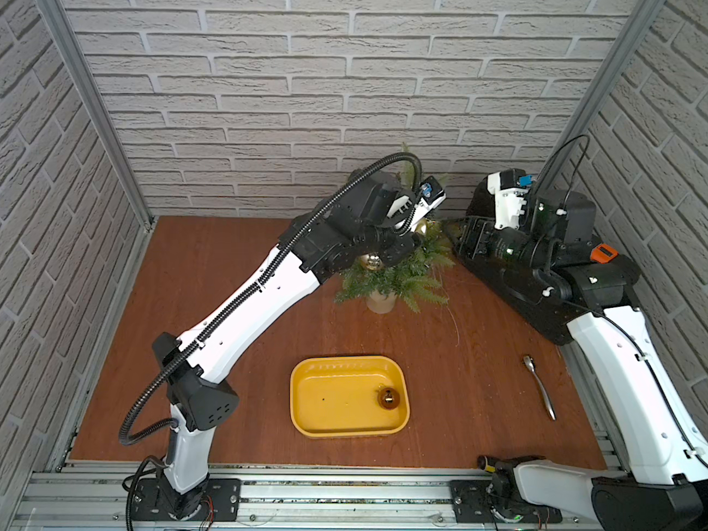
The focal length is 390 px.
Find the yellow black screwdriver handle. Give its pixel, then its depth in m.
(489, 464), 0.780 m
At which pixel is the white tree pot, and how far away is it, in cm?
(377, 304), 100.3 cm
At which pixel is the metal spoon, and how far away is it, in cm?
(529, 361), 92.1 cm
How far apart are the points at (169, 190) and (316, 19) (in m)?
0.64
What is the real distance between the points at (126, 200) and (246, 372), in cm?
63.5
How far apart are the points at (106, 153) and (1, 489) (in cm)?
76.8
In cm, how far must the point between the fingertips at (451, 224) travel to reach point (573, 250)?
22.3
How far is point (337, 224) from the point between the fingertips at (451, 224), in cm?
27.8
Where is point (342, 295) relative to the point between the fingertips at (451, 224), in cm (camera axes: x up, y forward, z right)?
-14.8, 22.9, -18.1
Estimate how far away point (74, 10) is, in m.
0.81
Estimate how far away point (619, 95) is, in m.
0.88
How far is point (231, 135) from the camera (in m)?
1.05
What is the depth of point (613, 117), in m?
0.90
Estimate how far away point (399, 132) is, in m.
1.05
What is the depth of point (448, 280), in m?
1.09
